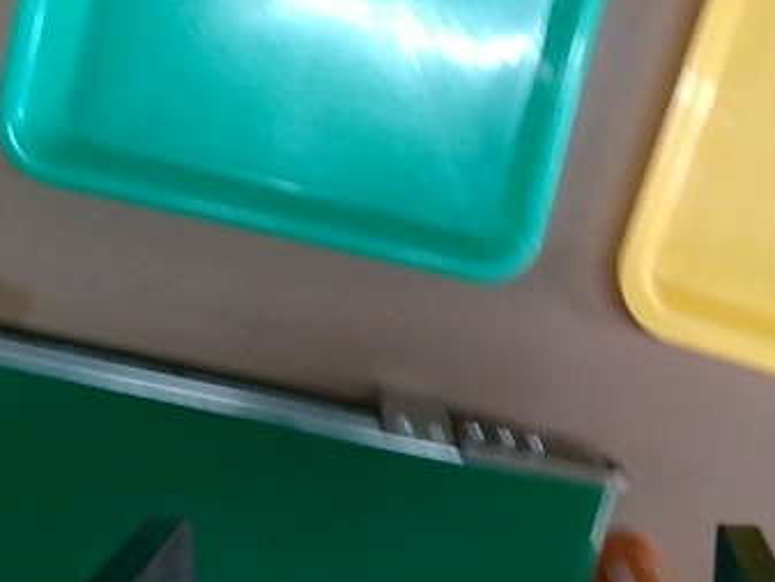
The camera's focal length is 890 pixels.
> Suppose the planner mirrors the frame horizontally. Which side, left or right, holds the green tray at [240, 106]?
Right
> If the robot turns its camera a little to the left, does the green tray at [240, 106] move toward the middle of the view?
Yes
